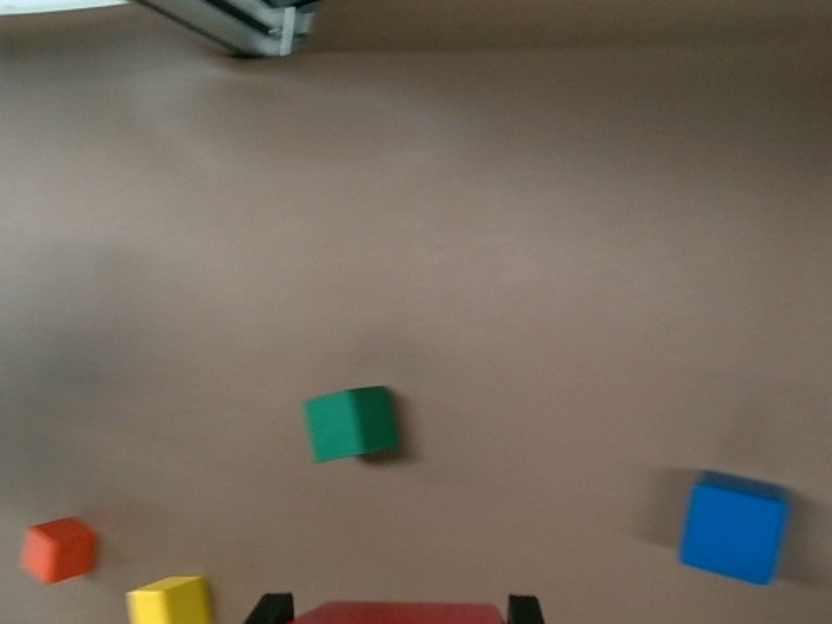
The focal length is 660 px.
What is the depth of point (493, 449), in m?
0.487
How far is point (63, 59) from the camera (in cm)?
70.1
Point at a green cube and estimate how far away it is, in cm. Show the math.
Location: (350, 424)
Edges: (309, 431), (394, 414)
Size in the image = √((394 − 309)² + (431 − 414)²) = 87 px
Actual size ≈ 6.7 cm
Distance = focal length × actual size ÷ size in the image = 660 × 6.7 ÷ 87 = 50.8 cm
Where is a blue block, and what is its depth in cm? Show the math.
Location: (736, 518)
Edges: (724, 574), (745, 479)
Size in the image = √((745 − 724)² + (574 − 479)²) = 97 px
Actual size ≈ 5.7 cm
Distance = focal length × actual size ÷ size in the image = 660 × 5.7 ÷ 97 = 38.8 cm
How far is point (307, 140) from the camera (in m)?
0.550
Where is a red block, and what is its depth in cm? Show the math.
Location: (58, 547)
Edges: (51, 521), (65, 579)
Size in the image = √((65 − 51)² + (579 − 521)²) = 60 px
Actual size ≈ 6.6 cm
Distance = focal length × actual size ÷ size in the image = 660 × 6.6 ÷ 60 = 72.6 cm
